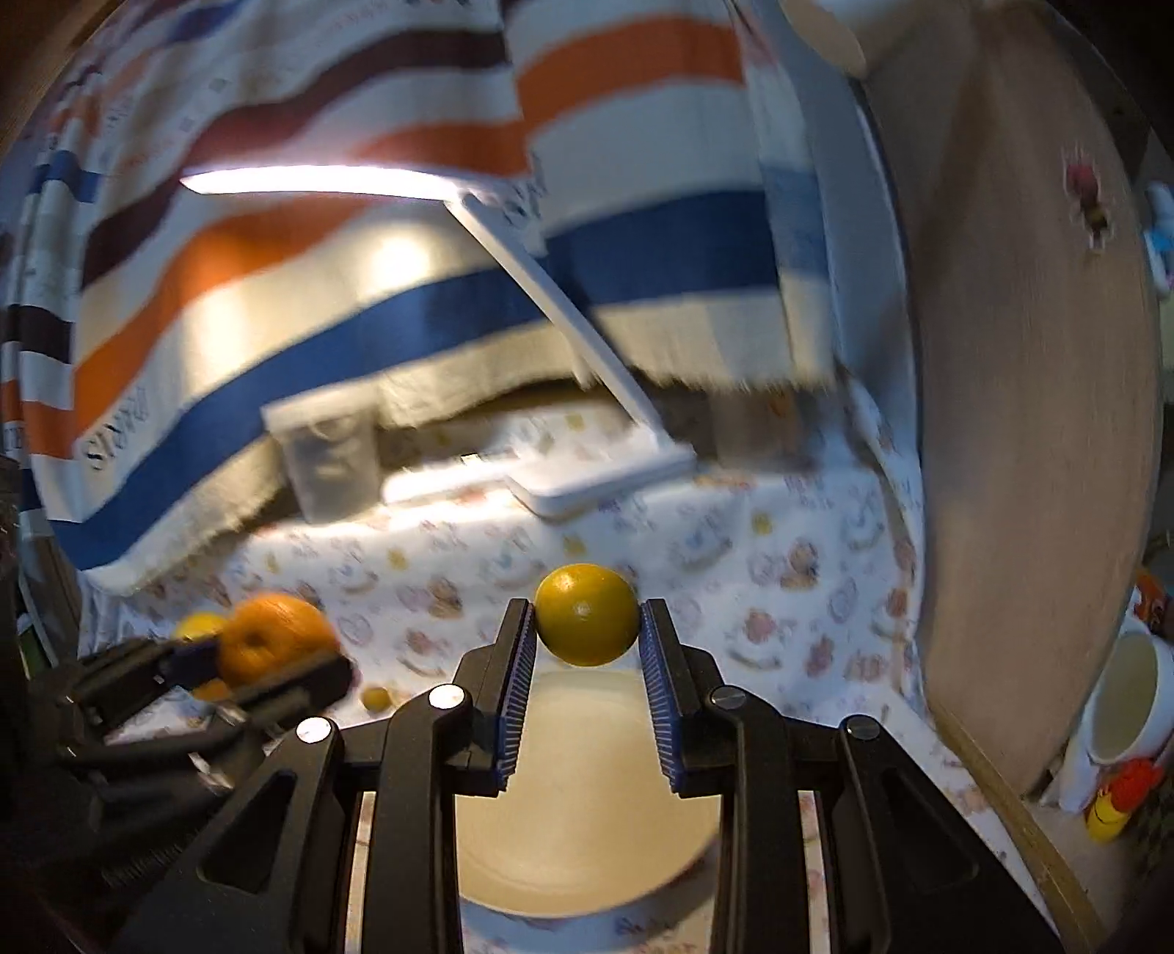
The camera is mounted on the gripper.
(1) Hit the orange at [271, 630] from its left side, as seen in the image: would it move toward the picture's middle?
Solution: Yes
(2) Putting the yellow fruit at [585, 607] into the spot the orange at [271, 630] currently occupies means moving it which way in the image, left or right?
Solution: Left
